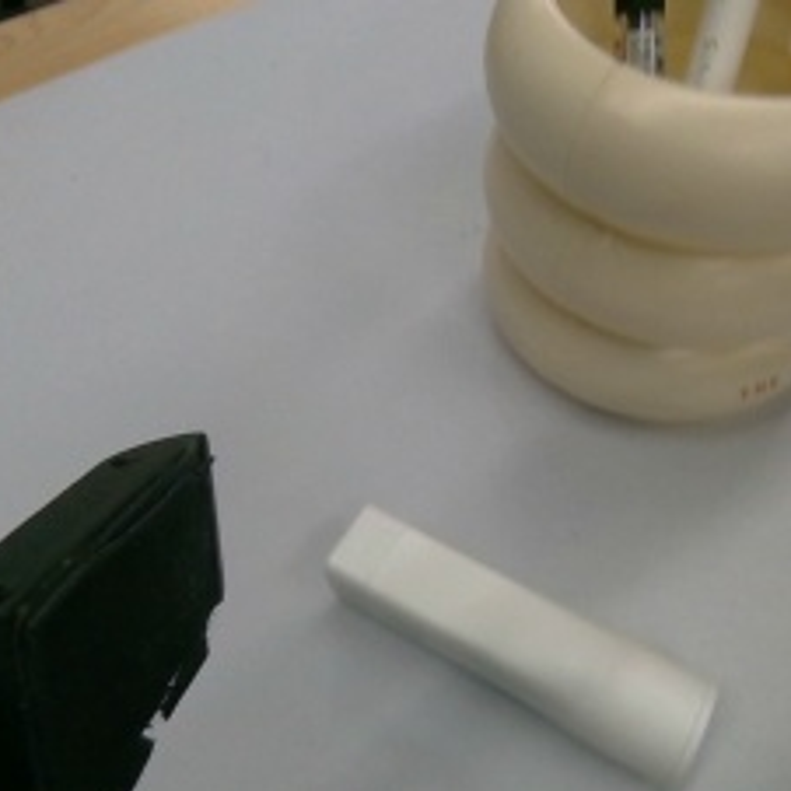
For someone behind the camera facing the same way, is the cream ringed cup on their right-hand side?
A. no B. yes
B. yes

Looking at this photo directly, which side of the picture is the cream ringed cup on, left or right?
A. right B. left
A. right

